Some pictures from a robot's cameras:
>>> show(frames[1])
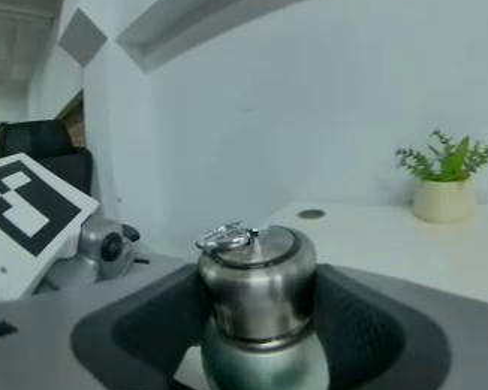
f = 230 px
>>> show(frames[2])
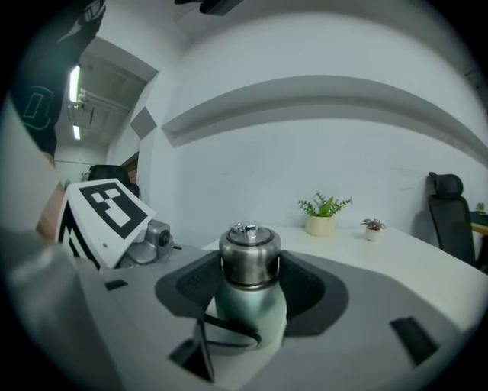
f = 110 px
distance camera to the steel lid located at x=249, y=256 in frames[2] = 9 cm
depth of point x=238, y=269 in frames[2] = 9 cm
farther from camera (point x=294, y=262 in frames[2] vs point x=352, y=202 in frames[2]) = Point x=352, y=202 in frames[2]
